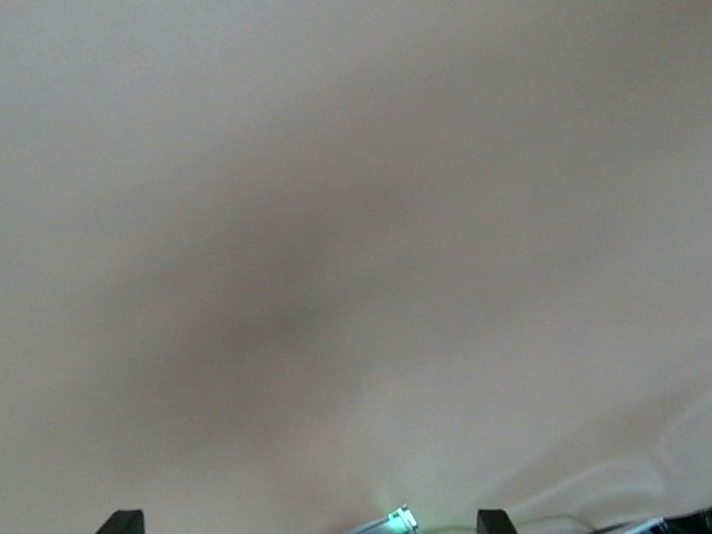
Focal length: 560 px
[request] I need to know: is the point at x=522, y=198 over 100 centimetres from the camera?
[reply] No.
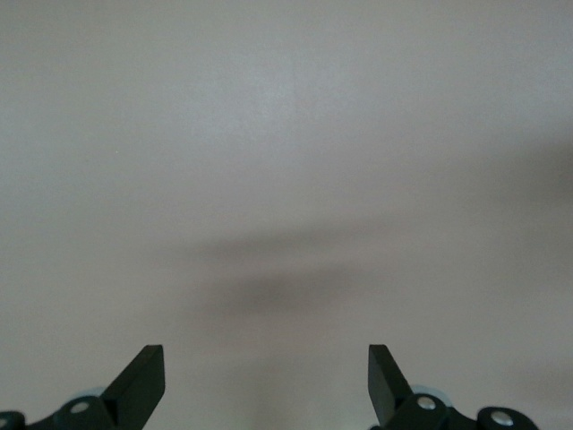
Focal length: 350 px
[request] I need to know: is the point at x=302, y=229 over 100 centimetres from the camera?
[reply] No.
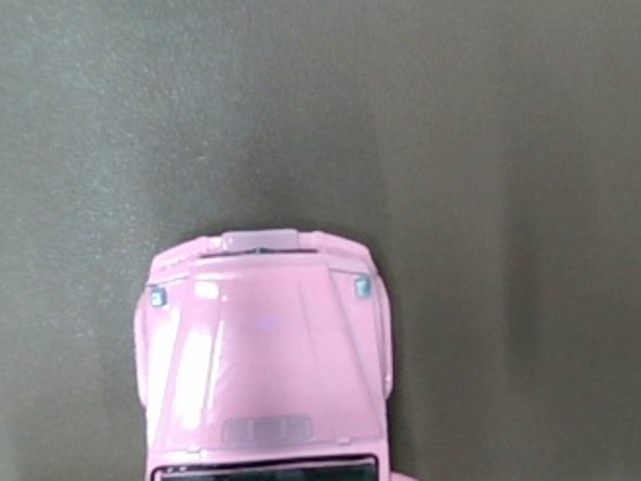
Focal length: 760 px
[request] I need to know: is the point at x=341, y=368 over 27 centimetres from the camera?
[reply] No.
